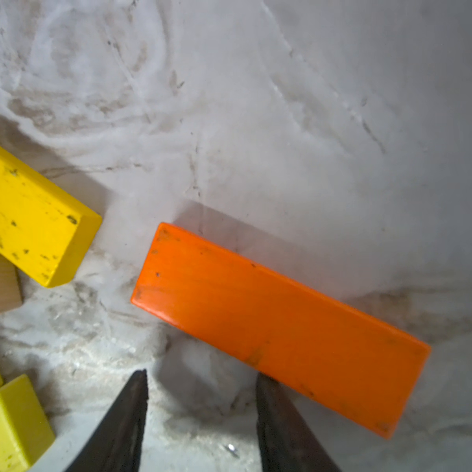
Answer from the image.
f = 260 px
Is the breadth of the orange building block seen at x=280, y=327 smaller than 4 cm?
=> Yes
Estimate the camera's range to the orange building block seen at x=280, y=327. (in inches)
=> 3.2 in
